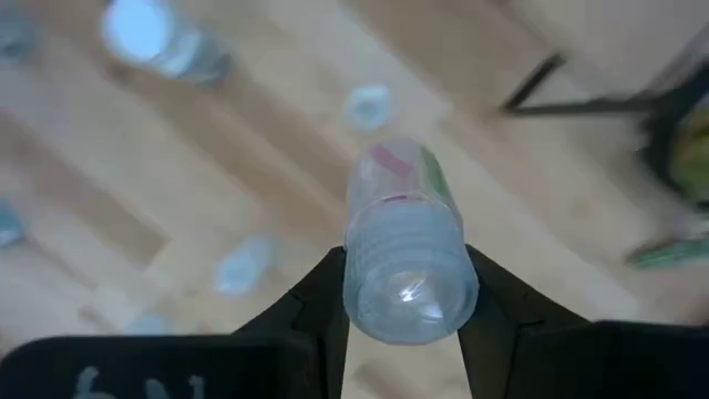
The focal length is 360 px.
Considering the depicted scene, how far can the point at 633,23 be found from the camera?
11.18 inches

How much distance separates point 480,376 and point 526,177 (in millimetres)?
275

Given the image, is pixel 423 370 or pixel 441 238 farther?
pixel 423 370

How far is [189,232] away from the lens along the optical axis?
0.345 m

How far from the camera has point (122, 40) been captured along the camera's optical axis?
8.74 inches

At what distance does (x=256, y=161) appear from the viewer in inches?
12.81

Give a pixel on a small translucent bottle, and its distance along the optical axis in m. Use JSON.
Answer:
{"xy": [404, 261], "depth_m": 0.080}

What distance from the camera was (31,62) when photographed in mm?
313

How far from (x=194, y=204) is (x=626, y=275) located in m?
0.411

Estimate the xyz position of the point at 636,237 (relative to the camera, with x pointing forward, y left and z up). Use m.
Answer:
(0.325, -0.254, -0.033)

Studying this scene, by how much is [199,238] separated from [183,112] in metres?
0.119

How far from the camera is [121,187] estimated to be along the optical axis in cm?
33.8

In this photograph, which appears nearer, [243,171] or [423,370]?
[243,171]

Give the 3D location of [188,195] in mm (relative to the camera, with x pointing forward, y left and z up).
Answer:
(336, 158, 5)

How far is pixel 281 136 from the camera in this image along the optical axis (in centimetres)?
31.9

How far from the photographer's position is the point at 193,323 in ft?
1.212

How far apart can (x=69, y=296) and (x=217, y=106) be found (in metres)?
0.258

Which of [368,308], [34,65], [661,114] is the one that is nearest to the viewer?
[368,308]
